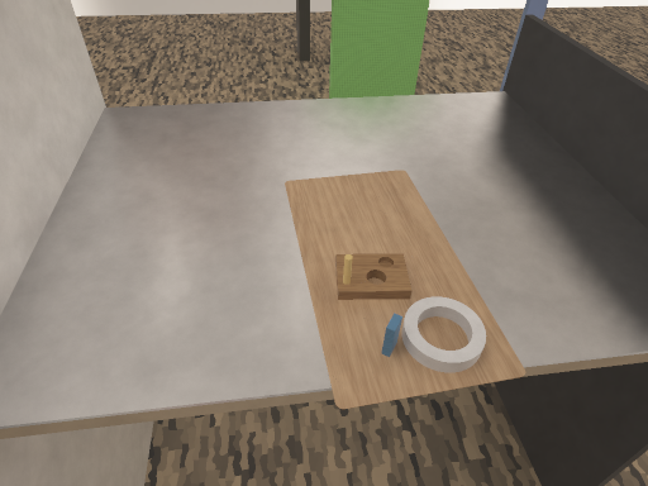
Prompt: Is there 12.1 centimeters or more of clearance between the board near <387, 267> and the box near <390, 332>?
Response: No

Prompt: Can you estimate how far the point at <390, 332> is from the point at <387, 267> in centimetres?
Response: 15.7 centimeters

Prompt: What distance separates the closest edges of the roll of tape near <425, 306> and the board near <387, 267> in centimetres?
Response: 2.3 centimeters

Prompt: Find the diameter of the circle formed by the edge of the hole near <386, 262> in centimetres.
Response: 2.5 centimeters

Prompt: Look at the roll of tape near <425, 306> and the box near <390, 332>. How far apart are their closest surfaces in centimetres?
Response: 1.0 centimeters

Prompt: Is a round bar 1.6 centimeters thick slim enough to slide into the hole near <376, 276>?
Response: Yes

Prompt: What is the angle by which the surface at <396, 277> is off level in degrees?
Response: 0 degrees

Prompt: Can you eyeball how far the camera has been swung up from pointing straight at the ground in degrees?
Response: 48 degrees

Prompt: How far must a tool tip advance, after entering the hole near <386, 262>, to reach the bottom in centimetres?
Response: 1.0 centimeters

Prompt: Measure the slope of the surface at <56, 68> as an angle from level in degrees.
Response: 90 degrees

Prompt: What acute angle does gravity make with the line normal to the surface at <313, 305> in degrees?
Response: 3 degrees

